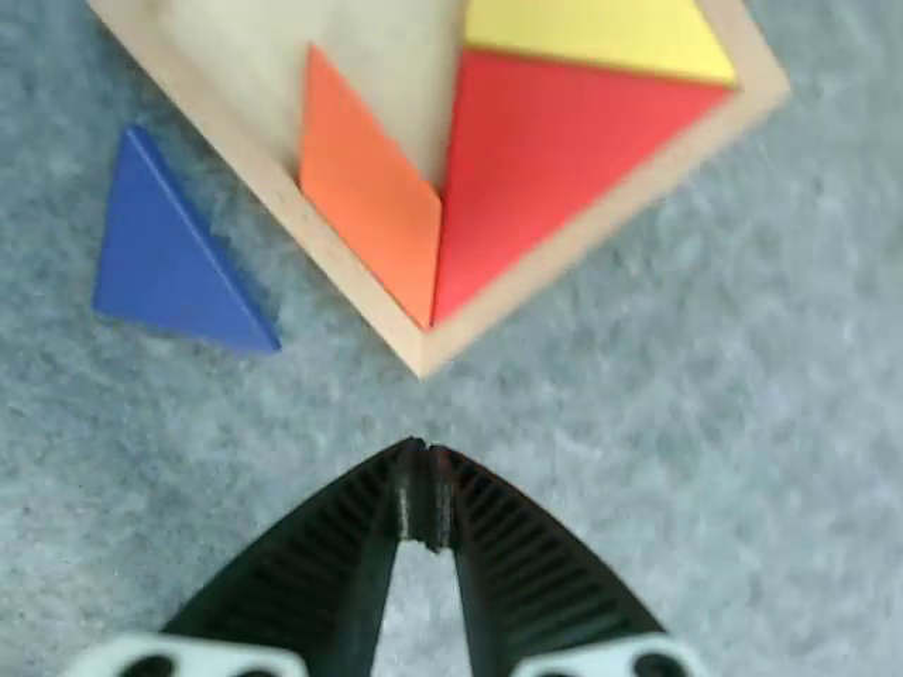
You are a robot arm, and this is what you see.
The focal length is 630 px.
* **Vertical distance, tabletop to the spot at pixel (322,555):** 0.089 m
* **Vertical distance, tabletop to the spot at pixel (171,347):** 0.000 m
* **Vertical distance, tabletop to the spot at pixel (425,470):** 0.063 m
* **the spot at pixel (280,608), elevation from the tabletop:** 0.100 m
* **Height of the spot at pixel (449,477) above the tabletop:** 0.069 m
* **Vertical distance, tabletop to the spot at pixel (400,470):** 0.067 m
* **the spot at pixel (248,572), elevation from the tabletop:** 0.094 m
